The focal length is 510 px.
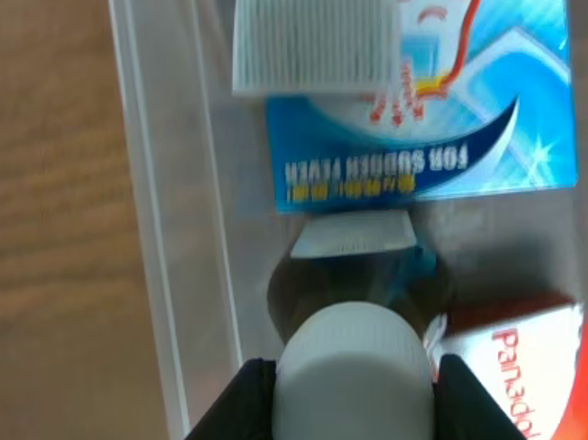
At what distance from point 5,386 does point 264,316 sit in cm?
12.7

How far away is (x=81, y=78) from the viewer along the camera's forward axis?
223 millimetres

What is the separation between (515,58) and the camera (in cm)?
15.6

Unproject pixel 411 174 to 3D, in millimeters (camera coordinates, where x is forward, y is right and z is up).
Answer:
(165, 40, 15)

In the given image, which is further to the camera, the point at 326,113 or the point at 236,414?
the point at 326,113

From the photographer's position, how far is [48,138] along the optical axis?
22.8 cm

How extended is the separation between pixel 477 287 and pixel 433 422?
5.47 inches

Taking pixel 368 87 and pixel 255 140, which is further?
pixel 255 140

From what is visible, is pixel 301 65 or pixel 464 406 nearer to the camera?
pixel 464 406

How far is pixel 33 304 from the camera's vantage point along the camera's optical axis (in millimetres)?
236

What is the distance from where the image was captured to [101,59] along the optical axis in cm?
22.0

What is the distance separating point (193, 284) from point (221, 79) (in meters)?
0.087

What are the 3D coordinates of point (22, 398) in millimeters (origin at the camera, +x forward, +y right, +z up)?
(241, -122, -81)

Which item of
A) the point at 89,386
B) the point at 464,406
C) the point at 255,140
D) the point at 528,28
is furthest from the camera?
the point at 89,386

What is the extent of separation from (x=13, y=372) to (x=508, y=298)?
220 millimetres

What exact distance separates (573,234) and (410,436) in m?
0.151

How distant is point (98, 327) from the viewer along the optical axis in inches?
9.07

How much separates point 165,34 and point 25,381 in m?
0.167

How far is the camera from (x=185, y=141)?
216mm

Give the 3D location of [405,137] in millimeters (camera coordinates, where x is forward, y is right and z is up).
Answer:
(164, 37, 28)

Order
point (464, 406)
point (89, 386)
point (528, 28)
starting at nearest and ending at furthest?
point (464, 406)
point (528, 28)
point (89, 386)

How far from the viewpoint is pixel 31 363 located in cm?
23.9

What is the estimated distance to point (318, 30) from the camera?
0.162 m
